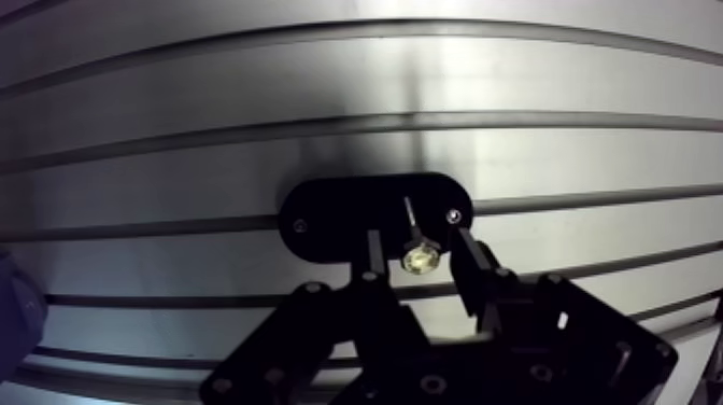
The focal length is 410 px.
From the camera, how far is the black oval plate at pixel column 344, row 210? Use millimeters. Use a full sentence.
The estimated depth of the black oval plate at pixel column 344, row 210 from the camera is 214 mm.
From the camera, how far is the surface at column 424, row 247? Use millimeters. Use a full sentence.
The estimated depth of the surface at column 424, row 247 from the camera is 177 mm.
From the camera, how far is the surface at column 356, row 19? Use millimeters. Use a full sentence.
The estimated depth of the surface at column 356, row 19 from the camera is 194 mm.
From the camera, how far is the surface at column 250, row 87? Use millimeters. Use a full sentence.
The estimated depth of the surface at column 250, row 87 from the camera is 204 mm.
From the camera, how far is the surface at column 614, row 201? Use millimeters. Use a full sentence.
The estimated depth of the surface at column 614, row 201 from the camera is 230 mm.
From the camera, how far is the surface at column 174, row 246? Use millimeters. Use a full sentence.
The estimated depth of the surface at column 174, row 246 from the camera is 229 mm.
